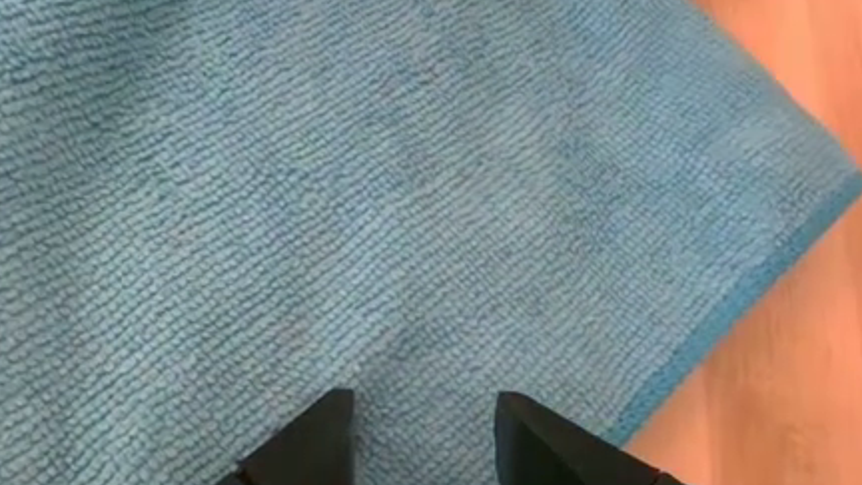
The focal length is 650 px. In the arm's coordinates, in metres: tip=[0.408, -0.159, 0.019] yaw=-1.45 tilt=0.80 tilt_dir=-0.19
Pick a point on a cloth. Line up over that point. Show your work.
Cloth: at (158, 182)
Going straight down, the gripper lands at: (413, 427)
Offset right in the image ≈ -0.048 m
Offset up in the image ≈ 0.042 m
Image right, in the arm's axes = (cos(yaw), sin(yaw)) = (cos(-1.45), sin(-1.45)) = (0.121, -0.993)
Image up, in the arm's axes = (-sin(yaw), cos(yaw)) = (0.993, 0.121)
Move = offset right × image right + offset up × image up = -0.048 × (0.121, -0.993) + 0.042 × (0.993, 0.121) = (0.036, 0.053) m
Goal = tip + move = (0.408, -0.159) + (0.036, 0.053) = (0.444, -0.106) m
Length of the move = √(0.036² + 0.053²) = 0.064 m
Lined up already (within 0.02 m)? 0.064 ≥ 0.02, so no
